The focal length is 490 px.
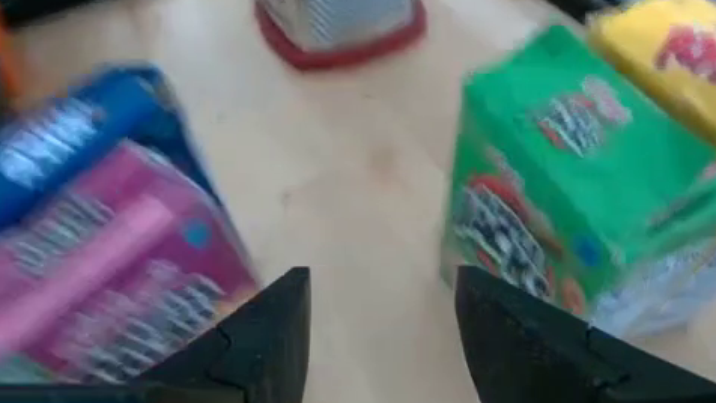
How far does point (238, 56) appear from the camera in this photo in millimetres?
380

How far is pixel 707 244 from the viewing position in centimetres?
13.8

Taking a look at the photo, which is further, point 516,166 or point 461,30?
point 461,30

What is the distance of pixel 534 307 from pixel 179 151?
0.132 m

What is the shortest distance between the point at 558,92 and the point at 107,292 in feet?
0.443

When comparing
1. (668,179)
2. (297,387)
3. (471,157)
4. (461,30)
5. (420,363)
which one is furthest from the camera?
(461,30)

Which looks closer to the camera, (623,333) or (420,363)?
(623,333)

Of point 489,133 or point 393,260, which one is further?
point 393,260

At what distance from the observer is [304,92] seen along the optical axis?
347 mm

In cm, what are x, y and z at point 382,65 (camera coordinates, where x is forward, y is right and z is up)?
(35.8, 1.8, 10.0)

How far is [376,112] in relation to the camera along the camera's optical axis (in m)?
0.329

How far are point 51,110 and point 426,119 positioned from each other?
223mm

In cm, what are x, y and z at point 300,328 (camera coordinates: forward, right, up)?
(8.6, -1.0, -2.3)

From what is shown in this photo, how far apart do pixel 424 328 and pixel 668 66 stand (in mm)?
147

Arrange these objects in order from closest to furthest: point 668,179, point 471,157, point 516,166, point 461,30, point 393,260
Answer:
point 668,179 < point 516,166 < point 471,157 < point 393,260 < point 461,30

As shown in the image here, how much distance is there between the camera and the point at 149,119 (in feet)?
0.516

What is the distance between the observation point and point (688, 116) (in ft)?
0.448

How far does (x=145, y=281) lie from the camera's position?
0.422 ft

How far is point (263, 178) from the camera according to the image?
0.301 metres

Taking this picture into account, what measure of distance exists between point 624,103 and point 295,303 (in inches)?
4.10

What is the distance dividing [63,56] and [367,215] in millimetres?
313

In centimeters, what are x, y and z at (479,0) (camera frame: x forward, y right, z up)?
(39.7, 9.7, 16.3)

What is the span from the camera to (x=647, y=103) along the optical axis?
0.129 meters
